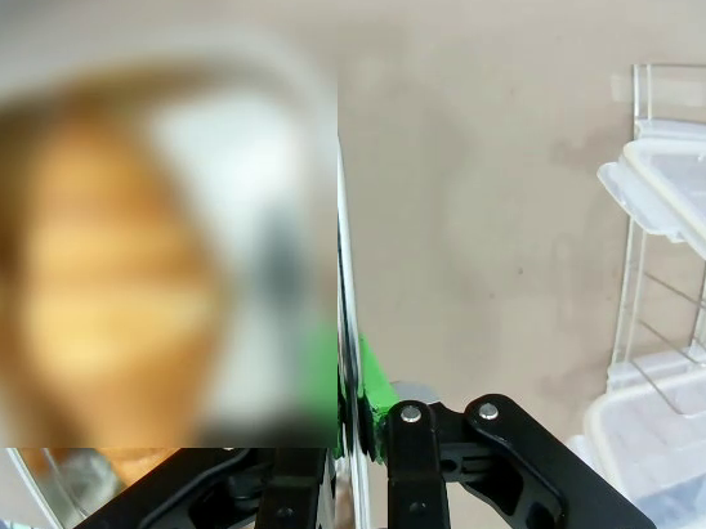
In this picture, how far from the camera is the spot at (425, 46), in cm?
It's about 26.6 centimeters away.

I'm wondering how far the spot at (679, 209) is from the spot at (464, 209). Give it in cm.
Best guess: 14.1 centimeters.

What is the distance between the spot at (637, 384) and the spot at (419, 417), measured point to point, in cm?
I get 33.4 centimeters.

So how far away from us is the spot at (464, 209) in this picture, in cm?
About 29.7 centimeters from the camera.

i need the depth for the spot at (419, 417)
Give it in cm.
The spot at (419, 417) sits about 10.3 centimeters away.

